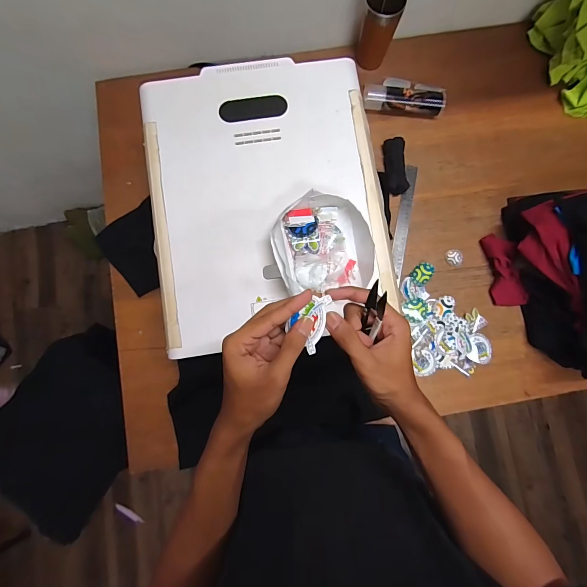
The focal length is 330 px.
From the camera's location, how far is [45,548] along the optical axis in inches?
53.91

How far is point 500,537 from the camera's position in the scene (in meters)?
0.327

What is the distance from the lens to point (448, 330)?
0.709 meters

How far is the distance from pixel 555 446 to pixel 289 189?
65.86 inches

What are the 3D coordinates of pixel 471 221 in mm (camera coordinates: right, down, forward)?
(407, -164, 760)

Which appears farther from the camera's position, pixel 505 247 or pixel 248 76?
pixel 505 247

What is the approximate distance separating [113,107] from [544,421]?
1.955m

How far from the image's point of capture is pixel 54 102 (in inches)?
58.20

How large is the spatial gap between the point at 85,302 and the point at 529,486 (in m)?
2.147

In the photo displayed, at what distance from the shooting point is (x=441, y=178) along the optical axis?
30.38 inches

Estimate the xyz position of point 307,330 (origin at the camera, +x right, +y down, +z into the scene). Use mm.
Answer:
(14, 37, 333)

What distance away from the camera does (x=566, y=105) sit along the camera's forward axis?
2.603 feet

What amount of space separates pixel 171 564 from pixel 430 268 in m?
0.664

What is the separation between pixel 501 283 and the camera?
0.719 m

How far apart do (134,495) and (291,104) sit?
5.182ft

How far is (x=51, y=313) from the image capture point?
1.401 m

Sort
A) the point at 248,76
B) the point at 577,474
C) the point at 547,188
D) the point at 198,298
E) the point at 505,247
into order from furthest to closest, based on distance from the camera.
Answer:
the point at 577,474
the point at 547,188
the point at 505,247
the point at 248,76
the point at 198,298

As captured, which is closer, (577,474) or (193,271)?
(193,271)

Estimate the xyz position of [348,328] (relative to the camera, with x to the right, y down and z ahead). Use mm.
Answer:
(55, 35, 330)

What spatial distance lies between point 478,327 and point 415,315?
0.460ft

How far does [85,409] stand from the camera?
40.27 inches

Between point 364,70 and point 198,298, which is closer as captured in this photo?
point 198,298

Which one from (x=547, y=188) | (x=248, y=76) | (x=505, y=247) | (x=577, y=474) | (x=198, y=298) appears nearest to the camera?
(x=198, y=298)
